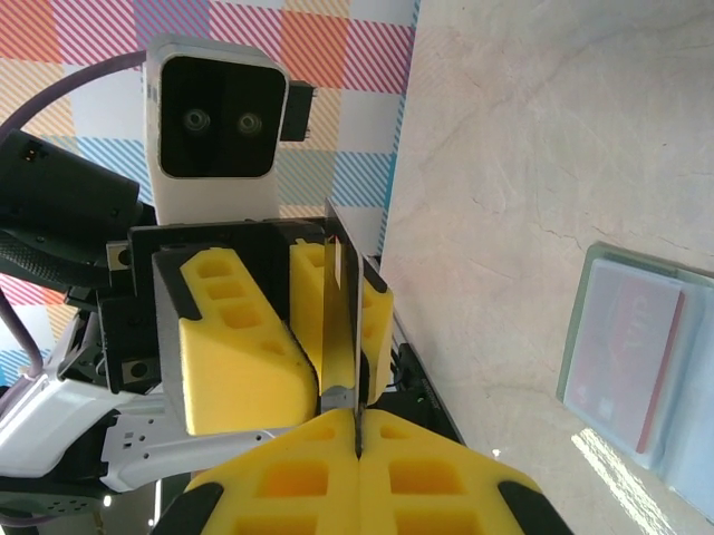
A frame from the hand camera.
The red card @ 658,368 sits 21 cm from the camera.
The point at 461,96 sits 43 cm from the camera.
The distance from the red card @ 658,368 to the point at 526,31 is 25 cm.
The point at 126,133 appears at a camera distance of 57 cm.
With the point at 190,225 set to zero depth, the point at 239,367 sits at -5 cm.
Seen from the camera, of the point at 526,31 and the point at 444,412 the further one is the point at 444,412.
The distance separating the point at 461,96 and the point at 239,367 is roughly 39 cm.
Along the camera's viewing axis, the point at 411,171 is 56 cm out.
